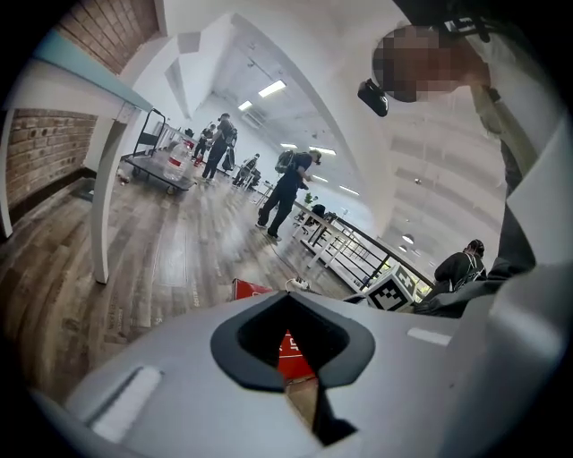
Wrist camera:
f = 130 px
The range from the camera to the point at x=226, y=208 is 2.23 meters.
Along the optical axis, the point at x=303, y=156 is offset behind the point at x=220, y=254 by 0.93 meters.
The point at x=387, y=298 lies at roughly 0.18 meters from the camera.
In this image, the depth of the point at x=212, y=191 is roughly 2.56 meters.
The point at x=202, y=295 has a depth from the camera of 0.67 meters.
Measured in 3D, the distance from the point at x=216, y=199 to the point at x=220, y=254 is 1.59 meters.
